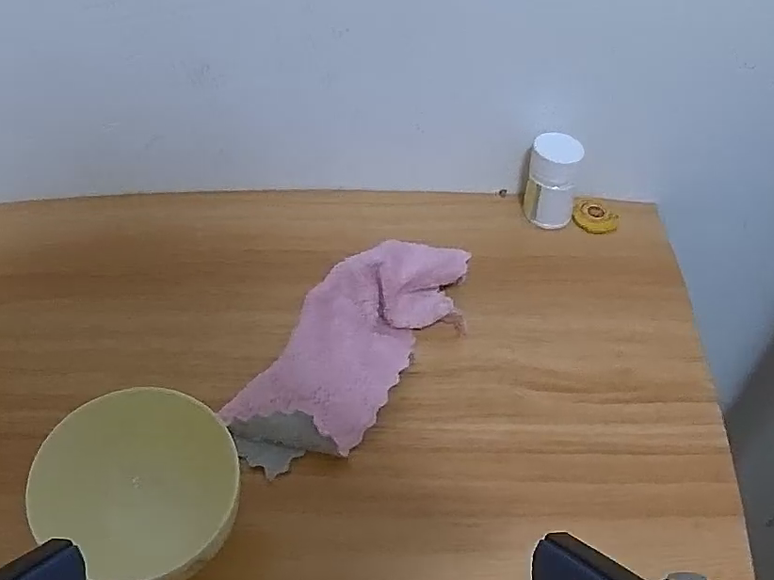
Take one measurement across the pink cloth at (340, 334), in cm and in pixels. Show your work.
Real size ≈ 7.8 cm
Edges: (304, 303), (397, 382)
Size in the image = sqrt((397 - 304)^2 + (382 - 303)^2) = 122 px
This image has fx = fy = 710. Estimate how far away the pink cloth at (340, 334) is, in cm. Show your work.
Distance = focal length * real size / size in the image = 710 * 7.8 / 122 = 45.4 cm
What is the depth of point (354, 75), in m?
0.466
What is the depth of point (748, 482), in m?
0.608
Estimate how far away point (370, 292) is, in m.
0.448
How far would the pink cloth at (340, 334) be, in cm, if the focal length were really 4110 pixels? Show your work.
Distance = focal length * real size / size in the image = 4110 * 7.8 / 122 = 262.8 cm
